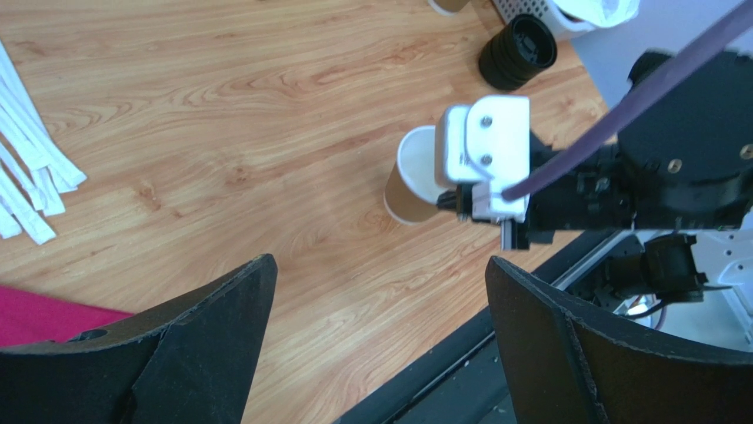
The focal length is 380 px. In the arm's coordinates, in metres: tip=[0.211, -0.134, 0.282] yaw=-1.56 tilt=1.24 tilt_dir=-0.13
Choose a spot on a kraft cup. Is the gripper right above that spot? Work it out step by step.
Kraft cup: pixel (412, 189)
Spot straight below the gripper: (277, 315)
Gap right in the image ≈ 0.098 m
Gap up in the image ≈ 0.112 m
Image right, in the arm's axes = (cos(yaw), sin(yaw)) = (cos(-1.56), sin(-1.56)) = (0.011, -1.000)
Image up, in the arm's axes = (-sin(yaw), cos(yaw)) = (1.000, 0.011)
Move = gap right × image right + gap up × image up = 0.098 × (0.011, -1.000) + 0.112 × (1.000, 0.011) = (0.113, -0.097) m
Target = tip + move = (0.211, -0.134) + (0.113, -0.097) = (0.324, -0.231) m
Length of the move = √(0.113² + (-0.097)²) = 0.149 m
Lined up (within 0.02 m)? 0.149 ≥ 0.02, so no
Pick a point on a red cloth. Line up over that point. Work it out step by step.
Red cloth: pixel (40, 318)
Spot straight below the gripper: (277, 315)
Gap right in the image ≈ -0.189 m
Gap up in the image ≈ -0.012 m
Image right, in the arm's axes = (cos(yaw), sin(yaw)) = (cos(-1.56), sin(-1.56)) = (0.011, -1.000)
Image up, in the arm's axes = (-sin(yaw), cos(yaw)) = (1.000, 0.011)
Move = gap right × image right + gap up × image up = -0.189 × (0.011, -1.000) + (-0.012) × (1.000, 0.011) = (-0.014, 0.189) m
Target = tip + move = (0.211, -0.134) + (-0.014, 0.189) = (0.197, 0.055) m
Length of the move = √((-0.014)² + 0.189²) = 0.190 m
Lined up before moving (within 0.02 m)? 0.190 ≥ 0.02, so no
